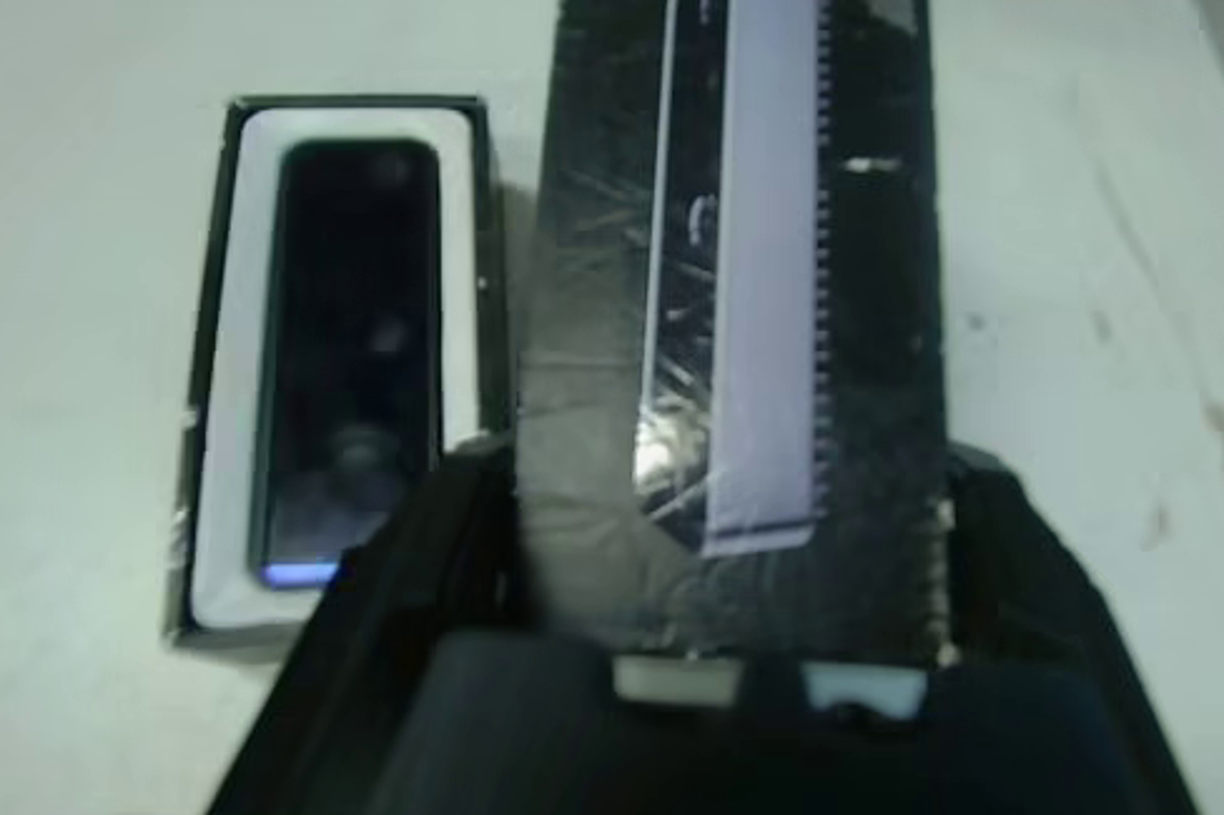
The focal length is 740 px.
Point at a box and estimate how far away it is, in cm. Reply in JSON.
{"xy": [733, 430], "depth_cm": 9.4}
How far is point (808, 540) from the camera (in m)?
0.091
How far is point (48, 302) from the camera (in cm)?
15.2
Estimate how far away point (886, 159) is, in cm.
10.3
